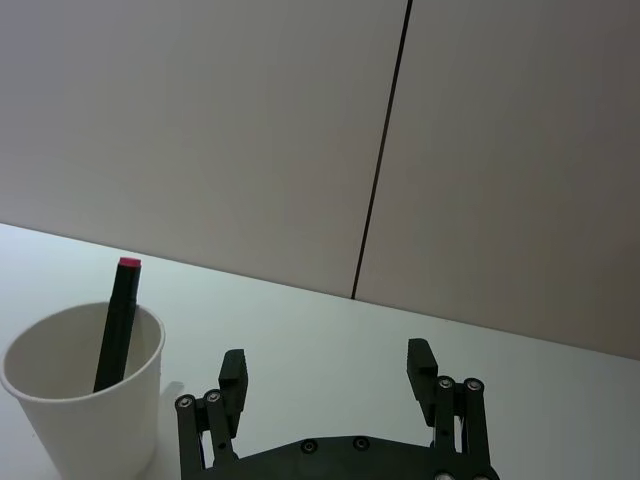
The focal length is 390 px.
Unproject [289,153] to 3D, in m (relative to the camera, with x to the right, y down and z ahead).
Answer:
(-0.041, -0.110, 0.501)

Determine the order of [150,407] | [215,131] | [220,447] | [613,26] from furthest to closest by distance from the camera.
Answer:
[215,131]
[613,26]
[150,407]
[220,447]

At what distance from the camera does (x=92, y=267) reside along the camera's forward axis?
1.855 ft

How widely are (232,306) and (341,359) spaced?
16.3cm

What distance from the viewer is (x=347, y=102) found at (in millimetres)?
460

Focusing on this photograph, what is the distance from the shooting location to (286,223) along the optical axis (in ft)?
1.807

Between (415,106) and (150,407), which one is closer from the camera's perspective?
(150,407)

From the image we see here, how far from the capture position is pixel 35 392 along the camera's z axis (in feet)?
0.926

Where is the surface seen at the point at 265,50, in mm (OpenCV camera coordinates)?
(-65, -217, 448)

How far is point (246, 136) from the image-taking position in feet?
1.641

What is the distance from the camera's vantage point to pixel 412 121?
1.498ft

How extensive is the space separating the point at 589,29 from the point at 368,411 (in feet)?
1.486

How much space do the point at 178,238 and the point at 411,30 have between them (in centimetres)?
42.4

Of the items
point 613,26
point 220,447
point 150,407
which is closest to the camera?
point 220,447

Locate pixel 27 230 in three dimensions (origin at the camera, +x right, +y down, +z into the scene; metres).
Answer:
(-0.461, -0.015, 0.610)

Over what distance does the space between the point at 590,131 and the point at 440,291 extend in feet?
0.870

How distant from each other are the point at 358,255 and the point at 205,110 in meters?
0.278

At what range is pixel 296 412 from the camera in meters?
0.409

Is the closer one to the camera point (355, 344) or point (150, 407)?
point (150, 407)

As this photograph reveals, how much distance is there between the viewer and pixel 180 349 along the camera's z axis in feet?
1.525

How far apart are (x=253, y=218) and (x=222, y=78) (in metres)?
0.187

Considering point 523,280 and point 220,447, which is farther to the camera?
point 523,280

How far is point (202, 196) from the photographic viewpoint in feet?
1.817
